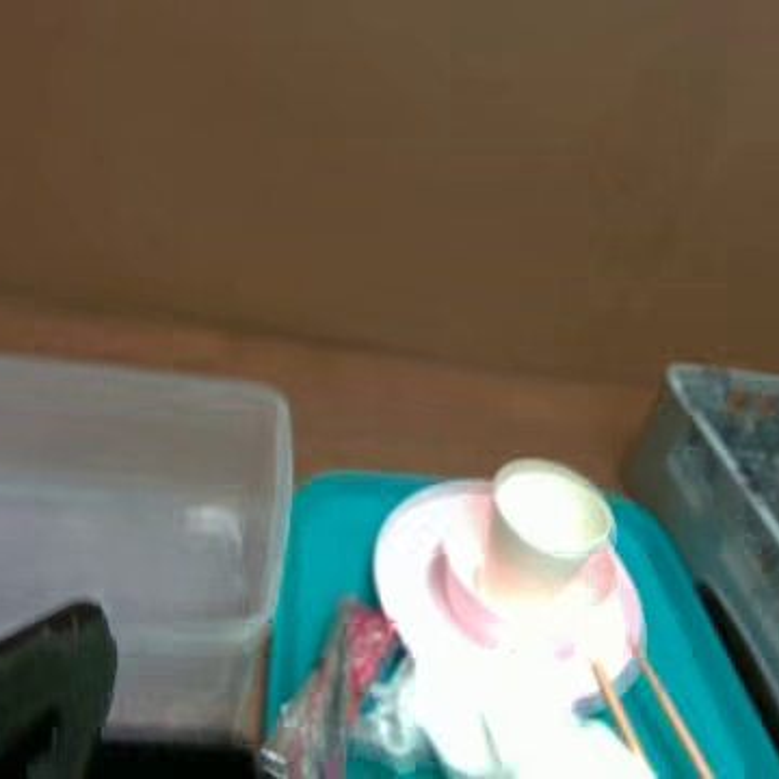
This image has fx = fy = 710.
**Question:** Determine the axial distance between the fingertips and the teal tray at <342, 507>. Measure in cm. Format: JSON
**Answer:** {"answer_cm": 36.6}

**Question:** Relative to where the hand is now, is the teal tray at <342, 507> left or right? Format: JSON
**Answer:** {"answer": "left"}

